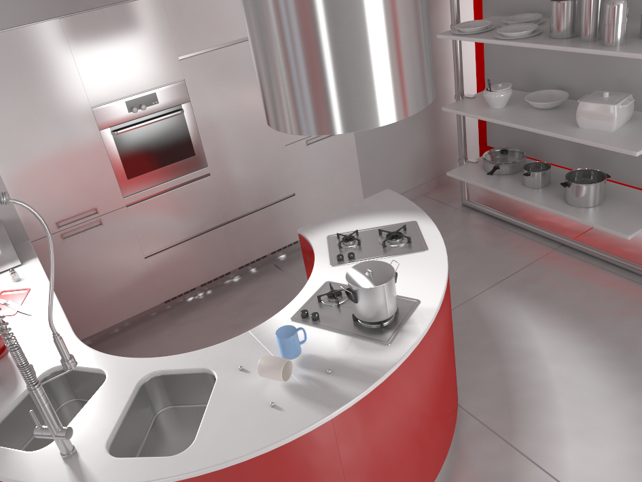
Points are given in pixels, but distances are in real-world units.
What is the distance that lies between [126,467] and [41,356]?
0.86 m

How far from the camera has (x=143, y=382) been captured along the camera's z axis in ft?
7.53

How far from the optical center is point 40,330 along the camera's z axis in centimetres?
271

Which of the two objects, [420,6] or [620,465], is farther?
[620,465]

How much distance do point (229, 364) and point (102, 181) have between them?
1.94m

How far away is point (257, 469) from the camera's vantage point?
75.7 inches

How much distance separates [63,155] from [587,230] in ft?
11.6

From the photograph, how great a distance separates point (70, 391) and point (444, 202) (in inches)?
134

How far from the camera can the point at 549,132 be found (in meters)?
3.60

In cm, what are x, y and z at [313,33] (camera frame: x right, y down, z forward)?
(-2, -64, 186)

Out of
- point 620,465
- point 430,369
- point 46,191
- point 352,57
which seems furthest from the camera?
point 46,191

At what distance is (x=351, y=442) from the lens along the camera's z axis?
82.0 inches

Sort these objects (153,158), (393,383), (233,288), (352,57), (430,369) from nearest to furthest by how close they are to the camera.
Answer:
(352,57), (393,383), (430,369), (153,158), (233,288)

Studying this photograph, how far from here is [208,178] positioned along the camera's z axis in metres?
4.10

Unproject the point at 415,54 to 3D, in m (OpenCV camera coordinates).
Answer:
(0.31, -0.61, 1.99)

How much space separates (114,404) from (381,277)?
1.08 m

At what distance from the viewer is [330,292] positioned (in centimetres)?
252

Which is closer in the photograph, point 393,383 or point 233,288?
point 393,383

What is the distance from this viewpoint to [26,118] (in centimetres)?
336

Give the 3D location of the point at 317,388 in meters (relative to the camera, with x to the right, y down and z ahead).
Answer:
(-0.01, 0.51, 2.09)

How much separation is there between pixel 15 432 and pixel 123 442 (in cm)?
50

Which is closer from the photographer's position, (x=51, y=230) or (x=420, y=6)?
(x=420, y=6)

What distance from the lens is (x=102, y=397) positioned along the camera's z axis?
223cm
